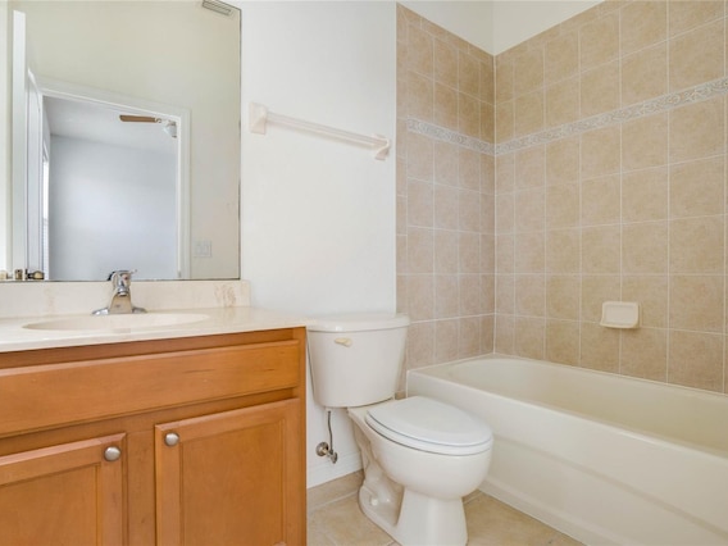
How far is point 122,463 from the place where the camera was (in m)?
0.89

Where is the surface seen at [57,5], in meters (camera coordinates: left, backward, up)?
(0.96, -1.30, 0.84)

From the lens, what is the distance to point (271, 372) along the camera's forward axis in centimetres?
109

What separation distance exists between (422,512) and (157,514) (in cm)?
86

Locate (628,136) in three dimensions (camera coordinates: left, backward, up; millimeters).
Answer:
(-1266, -1893, 653)

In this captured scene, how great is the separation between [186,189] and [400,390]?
134 cm

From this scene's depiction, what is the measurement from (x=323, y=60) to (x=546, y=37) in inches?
52.5

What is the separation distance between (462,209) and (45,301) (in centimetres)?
190

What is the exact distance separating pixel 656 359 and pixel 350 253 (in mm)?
1486

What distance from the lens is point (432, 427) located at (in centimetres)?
133

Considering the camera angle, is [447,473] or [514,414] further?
[514,414]

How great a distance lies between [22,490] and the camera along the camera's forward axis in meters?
0.80

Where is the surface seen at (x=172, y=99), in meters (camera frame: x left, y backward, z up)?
(0.69, -1.49, 0.63)

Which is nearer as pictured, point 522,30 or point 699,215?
point 699,215

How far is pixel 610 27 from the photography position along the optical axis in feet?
6.43

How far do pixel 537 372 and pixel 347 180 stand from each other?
4.79 ft

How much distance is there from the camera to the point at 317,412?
173 centimetres

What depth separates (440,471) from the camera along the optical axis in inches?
49.3

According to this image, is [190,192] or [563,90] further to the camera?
[563,90]

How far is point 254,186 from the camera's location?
1602 mm

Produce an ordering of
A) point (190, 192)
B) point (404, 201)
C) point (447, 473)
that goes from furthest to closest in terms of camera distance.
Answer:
point (404, 201), point (190, 192), point (447, 473)

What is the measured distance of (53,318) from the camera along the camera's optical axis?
3.86 ft

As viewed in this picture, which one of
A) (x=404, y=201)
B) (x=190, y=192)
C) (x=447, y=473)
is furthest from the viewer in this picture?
(x=404, y=201)
